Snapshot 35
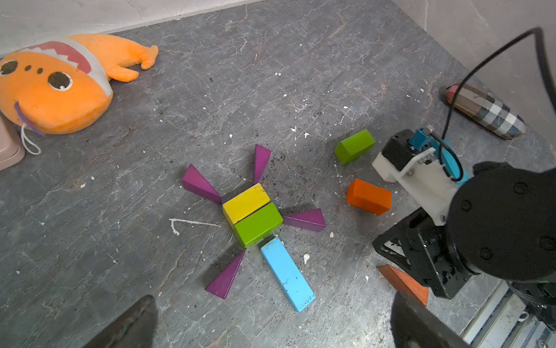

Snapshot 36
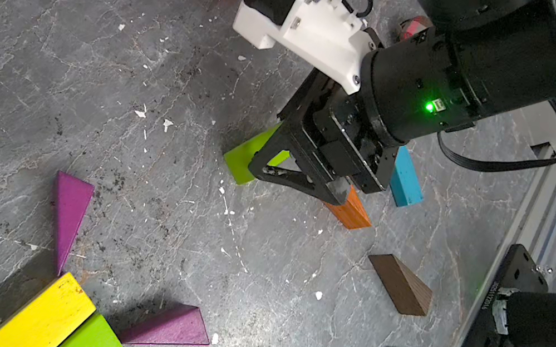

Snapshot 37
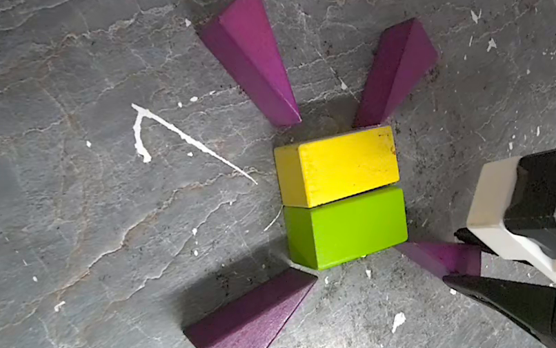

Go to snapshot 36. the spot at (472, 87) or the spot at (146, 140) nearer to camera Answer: The spot at (472, 87) is closer.
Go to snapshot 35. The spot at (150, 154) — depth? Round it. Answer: Looks like 14 inches.
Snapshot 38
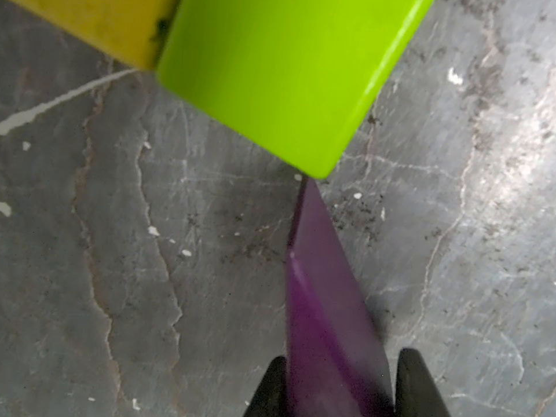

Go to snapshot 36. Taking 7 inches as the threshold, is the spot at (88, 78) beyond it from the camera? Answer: yes
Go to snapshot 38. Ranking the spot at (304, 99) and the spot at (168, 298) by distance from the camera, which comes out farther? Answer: Farther: the spot at (168, 298)
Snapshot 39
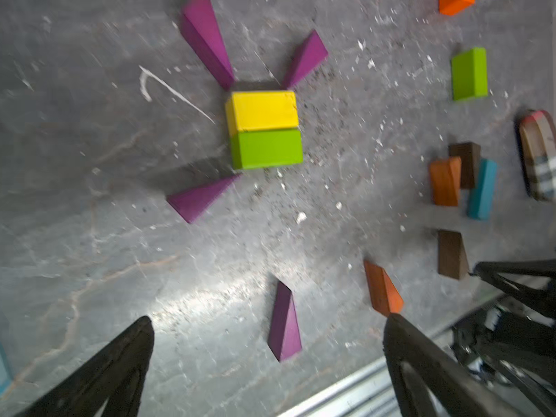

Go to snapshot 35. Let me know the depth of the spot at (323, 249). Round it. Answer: The camera is 13 inches from the spot at (323, 249).
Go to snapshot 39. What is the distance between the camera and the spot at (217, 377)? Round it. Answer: It's 9 inches away.
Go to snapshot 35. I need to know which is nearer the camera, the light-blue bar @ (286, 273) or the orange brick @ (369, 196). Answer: The light-blue bar, by the look of it.
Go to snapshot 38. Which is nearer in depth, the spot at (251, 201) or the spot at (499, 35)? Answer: I'd say the spot at (499, 35).
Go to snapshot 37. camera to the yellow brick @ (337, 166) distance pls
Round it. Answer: The depth is 9 inches.
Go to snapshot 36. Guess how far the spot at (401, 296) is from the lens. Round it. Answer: 16 inches from the camera.
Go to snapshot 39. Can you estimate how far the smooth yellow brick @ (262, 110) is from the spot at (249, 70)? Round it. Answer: 2 inches
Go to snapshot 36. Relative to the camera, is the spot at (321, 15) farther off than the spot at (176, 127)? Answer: no
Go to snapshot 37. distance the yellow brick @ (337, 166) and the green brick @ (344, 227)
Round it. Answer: Close to 1 inch.
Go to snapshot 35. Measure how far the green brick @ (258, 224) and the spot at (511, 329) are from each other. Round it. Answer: Looks like 15 inches.
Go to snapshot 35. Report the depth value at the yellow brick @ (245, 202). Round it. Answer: It's 12 inches away.
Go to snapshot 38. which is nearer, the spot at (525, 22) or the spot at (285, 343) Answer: The spot at (525, 22), by the look of it.
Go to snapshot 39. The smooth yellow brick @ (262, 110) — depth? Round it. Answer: Roughly 8 inches.
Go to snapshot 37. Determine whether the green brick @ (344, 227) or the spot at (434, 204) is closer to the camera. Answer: Looks like the green brick @ (344, 227).
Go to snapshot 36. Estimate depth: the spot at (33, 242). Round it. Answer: 9 inches, roughly.
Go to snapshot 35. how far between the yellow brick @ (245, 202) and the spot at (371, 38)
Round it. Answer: roughly 20 inches
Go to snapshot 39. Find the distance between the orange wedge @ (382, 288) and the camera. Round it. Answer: Somewhere near 11 inches.
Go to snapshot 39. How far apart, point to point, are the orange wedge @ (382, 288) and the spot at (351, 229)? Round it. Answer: Estimated: 3 inches.
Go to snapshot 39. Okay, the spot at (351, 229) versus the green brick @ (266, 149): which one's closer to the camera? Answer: The green brick @ (266, 149) is the nearer one.
